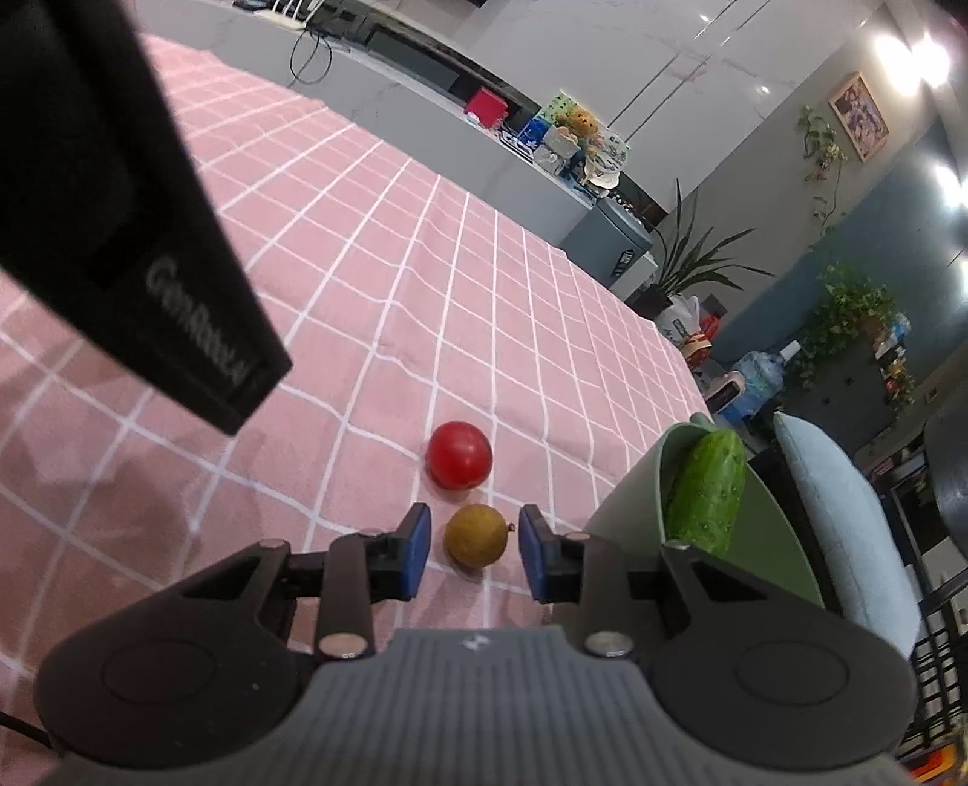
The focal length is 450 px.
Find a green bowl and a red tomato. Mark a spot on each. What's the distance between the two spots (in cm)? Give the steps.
Green bowl: pixel (764, 547), depth ≈ 23.1 cm
Red tomato: pixel (458, 448), depth ≈ 18.9 cm
Offset in the image plane ≈ 19.8 cm
Depth offset = 23.1 - 18.9 = 4.2 cm
Straight-line distance = √(offset in the image plane² + depth offset²) = √(19.8² + 4.2²) = 20.2 cm
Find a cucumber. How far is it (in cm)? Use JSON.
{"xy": [707, 490], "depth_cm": 18.3}
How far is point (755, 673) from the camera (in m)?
0.042
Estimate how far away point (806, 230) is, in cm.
176.4
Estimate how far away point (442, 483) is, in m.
0.191
